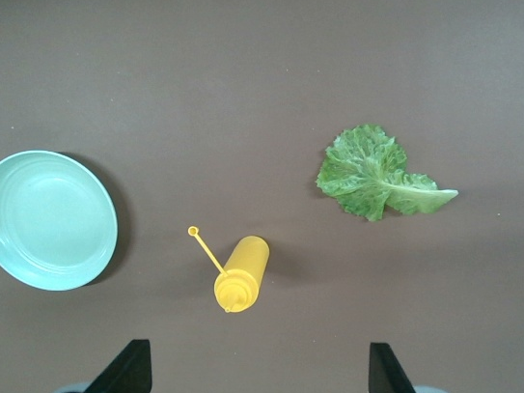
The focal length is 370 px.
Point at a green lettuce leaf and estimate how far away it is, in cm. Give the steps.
Location: (364, 174)
Endpoints: (333, 144), (415, 212)
Apparent span = sqrt((415 - 333)^2 + (212 - 144)^2) = 107 px
Physical span: about 14.0 cm
Distance = focal length * physical span / apparent span = 370 * 14.0 / 107 = 48.4 cm
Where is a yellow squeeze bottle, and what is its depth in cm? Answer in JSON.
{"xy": [239, 280], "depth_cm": 38.6}
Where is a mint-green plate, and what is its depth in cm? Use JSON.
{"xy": [46, 215], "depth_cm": 53.1}
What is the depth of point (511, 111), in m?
0.479
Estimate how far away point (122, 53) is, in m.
0.487
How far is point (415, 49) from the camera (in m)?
0.470
